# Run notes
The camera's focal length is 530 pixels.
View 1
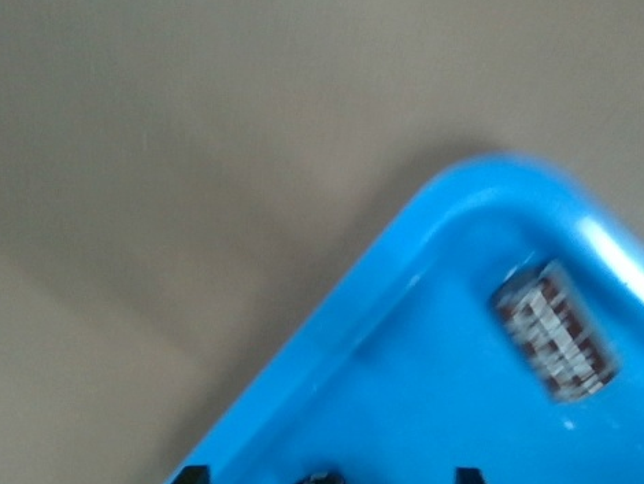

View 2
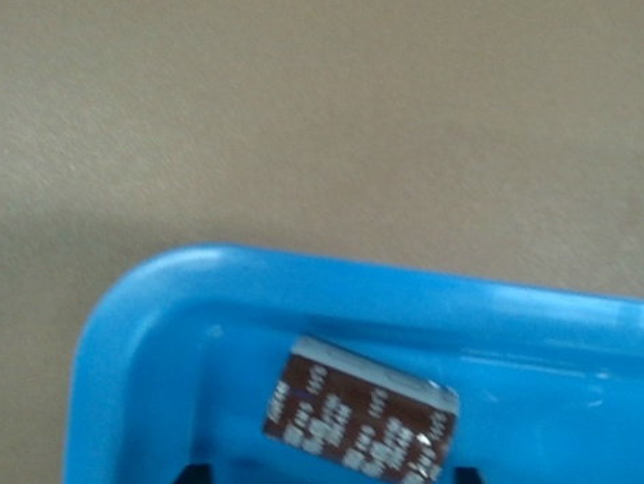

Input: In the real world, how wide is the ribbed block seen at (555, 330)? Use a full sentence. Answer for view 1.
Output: Measured across, the ribbed block seen at (555, 330) comes to 2.6 cm.
